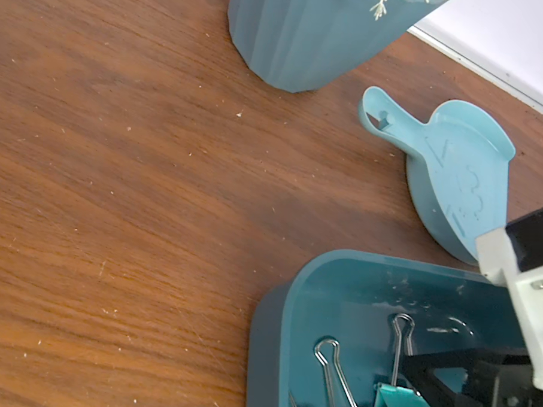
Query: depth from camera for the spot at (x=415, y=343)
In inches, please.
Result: Looks like 14.2 in.
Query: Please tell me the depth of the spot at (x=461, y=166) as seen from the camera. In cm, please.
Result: 44.7 cm from the camera.
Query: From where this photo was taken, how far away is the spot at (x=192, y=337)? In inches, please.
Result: Roughly 10.5 in from the viewpoint.
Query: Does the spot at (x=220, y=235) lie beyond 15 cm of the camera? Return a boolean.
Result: true
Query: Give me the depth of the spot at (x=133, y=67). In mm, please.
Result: I'd say 295 mm.
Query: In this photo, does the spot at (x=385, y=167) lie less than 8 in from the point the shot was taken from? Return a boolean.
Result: false
